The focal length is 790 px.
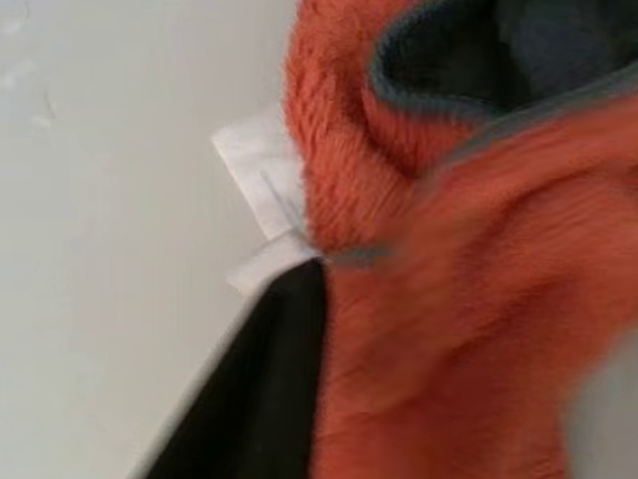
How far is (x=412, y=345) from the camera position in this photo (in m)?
0.152

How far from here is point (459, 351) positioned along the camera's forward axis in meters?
0.152

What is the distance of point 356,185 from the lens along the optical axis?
16.0cm

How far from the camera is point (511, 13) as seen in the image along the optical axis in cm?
16.1

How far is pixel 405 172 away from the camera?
159 millimetres

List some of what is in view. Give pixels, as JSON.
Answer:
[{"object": "towel", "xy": [466, 330]}]

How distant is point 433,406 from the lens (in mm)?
154

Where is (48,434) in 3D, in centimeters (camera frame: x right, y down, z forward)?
(-6.7, 5.0, 20.9)

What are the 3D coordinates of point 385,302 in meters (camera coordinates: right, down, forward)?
(0.013, 0.012, 0.149)

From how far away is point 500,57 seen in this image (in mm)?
164

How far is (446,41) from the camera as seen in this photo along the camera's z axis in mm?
166
